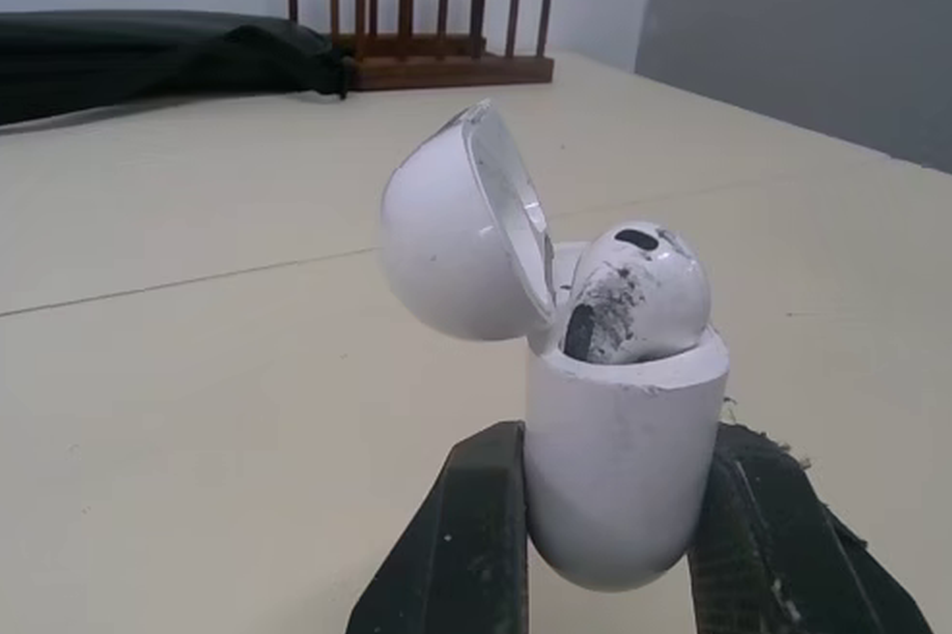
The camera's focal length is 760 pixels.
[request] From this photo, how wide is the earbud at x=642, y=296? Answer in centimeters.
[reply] 1.4 cm
